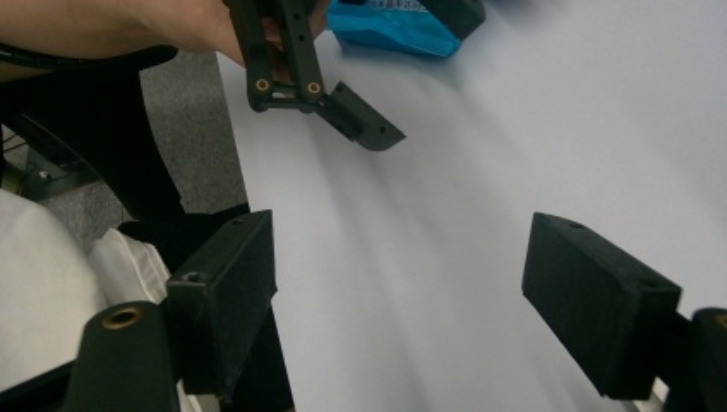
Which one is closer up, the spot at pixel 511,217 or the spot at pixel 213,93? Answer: The spot at pixel 511,217
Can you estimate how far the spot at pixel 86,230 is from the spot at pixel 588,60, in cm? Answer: 132.8 cm
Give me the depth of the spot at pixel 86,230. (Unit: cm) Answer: 112.2 cm
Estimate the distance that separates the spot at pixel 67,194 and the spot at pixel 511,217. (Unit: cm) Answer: 143.0 cm
